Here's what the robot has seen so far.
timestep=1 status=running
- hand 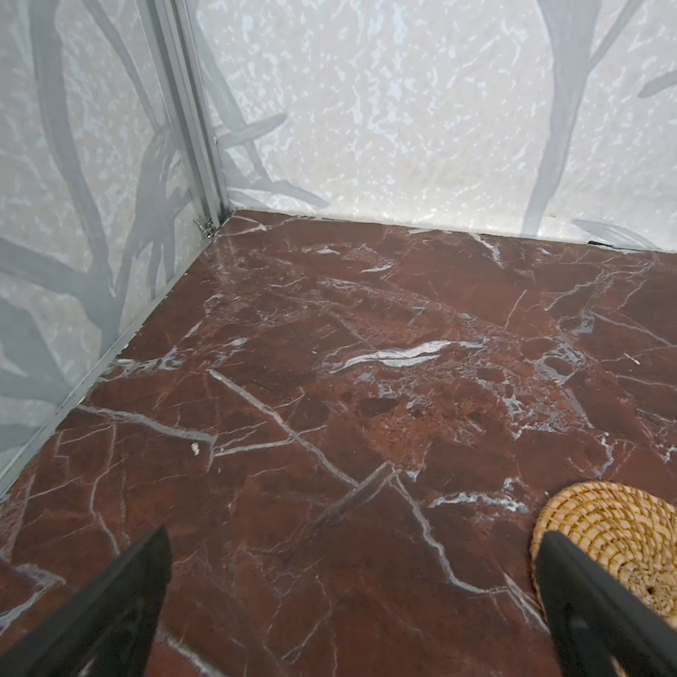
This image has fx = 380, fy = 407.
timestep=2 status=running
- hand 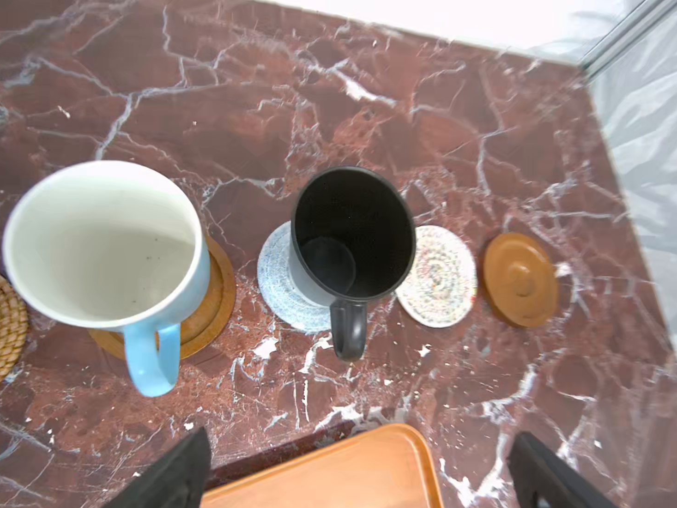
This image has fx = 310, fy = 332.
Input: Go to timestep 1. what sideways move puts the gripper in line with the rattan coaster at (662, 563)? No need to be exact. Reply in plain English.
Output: Just about 16 cm right.
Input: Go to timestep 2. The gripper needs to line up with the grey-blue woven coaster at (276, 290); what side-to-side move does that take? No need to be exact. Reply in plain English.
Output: 7 cm left to line up with the grey-blue woven coaster at (276, 290).
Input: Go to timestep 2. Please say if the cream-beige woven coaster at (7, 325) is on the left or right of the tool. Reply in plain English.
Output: I'm going with left.
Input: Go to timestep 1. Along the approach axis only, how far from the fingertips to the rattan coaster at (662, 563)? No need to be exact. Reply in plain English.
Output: 6 cm more.
